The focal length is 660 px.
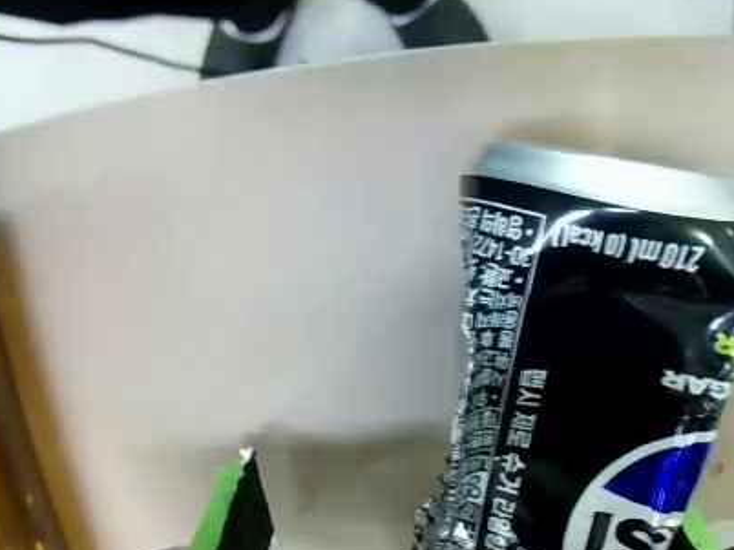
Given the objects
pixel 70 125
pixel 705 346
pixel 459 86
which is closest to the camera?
pixel 705 346

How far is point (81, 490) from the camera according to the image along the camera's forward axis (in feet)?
0.57

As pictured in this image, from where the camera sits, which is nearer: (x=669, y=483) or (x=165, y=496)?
(x=669, y=483)

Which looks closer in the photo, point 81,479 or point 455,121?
point 455,121

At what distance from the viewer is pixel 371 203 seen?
143mm

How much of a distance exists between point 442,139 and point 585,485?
0.249 feet

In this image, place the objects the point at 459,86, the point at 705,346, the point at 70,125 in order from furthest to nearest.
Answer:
the point at 70,125 → the point at 459,86 → the point at 705,346

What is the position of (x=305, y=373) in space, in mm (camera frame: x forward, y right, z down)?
(153, -14, 23)

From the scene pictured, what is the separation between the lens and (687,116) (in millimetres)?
125

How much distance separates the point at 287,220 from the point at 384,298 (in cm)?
2.8

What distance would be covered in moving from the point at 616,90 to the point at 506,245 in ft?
0.17

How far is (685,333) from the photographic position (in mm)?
90

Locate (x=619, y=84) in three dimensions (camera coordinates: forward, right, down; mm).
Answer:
(128, 52, -40)

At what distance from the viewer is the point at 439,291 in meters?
0.14

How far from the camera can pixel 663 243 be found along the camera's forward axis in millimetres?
90

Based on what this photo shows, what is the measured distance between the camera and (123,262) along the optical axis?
0.519 feet

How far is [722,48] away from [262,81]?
101mm

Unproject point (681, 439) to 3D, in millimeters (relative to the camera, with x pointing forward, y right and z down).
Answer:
(92, 48, 25)

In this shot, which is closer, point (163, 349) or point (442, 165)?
point (442, 165)

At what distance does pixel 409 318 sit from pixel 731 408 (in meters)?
0.08

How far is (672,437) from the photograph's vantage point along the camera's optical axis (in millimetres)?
93

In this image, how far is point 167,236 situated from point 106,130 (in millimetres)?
32

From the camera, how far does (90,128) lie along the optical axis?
156 mm
